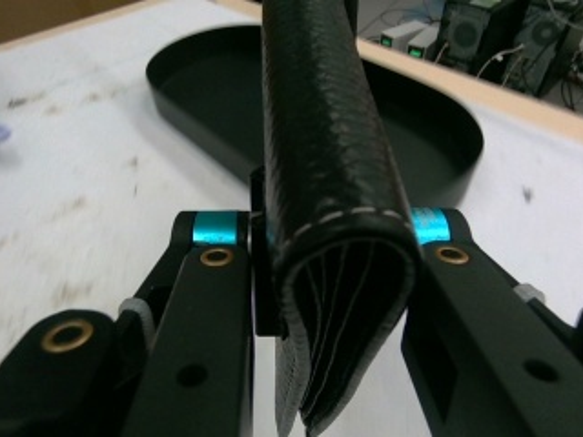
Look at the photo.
From this vantage point, how far off is the folded wallet at (332, 182) in centimetres? Roughly is fine.
Answer:
~7 centimetres
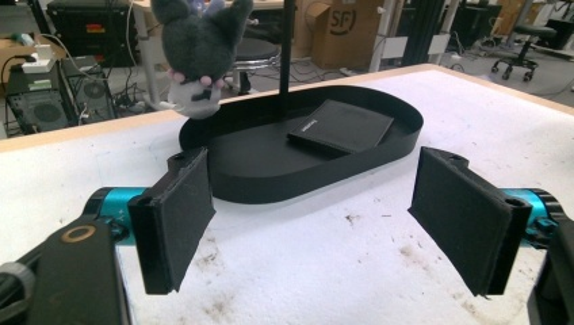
From this vantage point, how far off is the plush at (196, 53) in centimetres? Roughly is fine.
Answer:
~27 centimetres
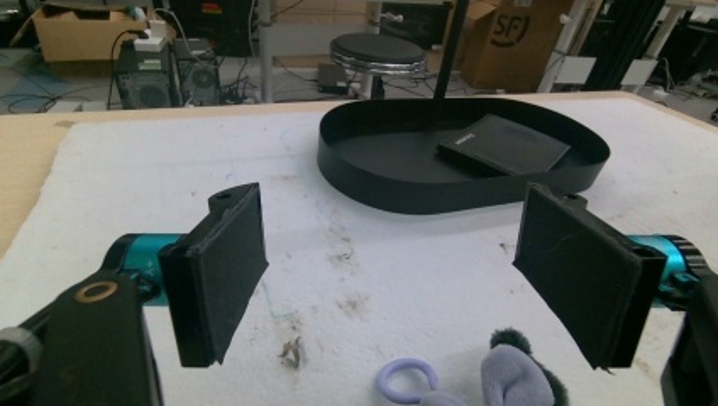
From this vantage point, how far off is pixel (679, 88) in centimetres? Roughly is fine.
Answer:
~333 centimetres
